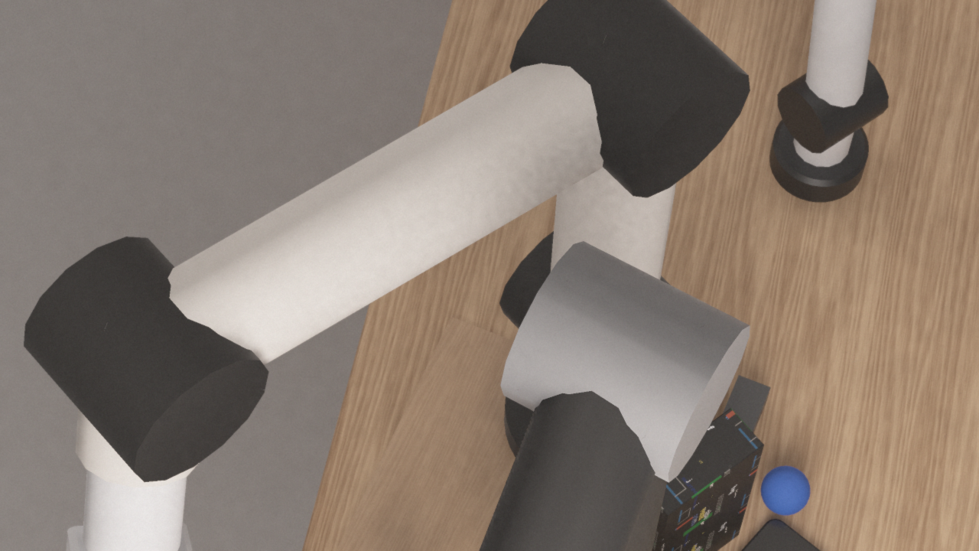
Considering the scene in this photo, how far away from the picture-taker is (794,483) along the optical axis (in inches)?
76.31

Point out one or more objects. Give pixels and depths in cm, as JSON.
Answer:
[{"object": "box", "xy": [710, 489], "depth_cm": 179.6}]

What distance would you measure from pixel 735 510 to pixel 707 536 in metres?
0.031

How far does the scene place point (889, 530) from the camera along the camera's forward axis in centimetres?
196.3

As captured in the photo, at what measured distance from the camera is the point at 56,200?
3.040m

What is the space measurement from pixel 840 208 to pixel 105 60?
1327mm

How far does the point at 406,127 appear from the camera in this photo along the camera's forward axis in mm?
3100

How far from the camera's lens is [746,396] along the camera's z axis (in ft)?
6.530

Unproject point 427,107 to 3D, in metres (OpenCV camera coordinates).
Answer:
(-0.054, -0.148, 2.147)

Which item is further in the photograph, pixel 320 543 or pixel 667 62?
pixel 320 543

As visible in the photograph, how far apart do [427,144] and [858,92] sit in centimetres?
60.9

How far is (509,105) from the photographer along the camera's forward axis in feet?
4.933

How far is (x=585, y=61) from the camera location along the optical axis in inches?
59.14

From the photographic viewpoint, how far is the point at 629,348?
1319 mm

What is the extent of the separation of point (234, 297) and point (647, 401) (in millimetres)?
294

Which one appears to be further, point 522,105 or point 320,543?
point 320,543

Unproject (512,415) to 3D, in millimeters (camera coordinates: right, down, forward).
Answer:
(18, 114, 1964)

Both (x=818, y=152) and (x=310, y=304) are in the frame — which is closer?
(x=310, y=304)
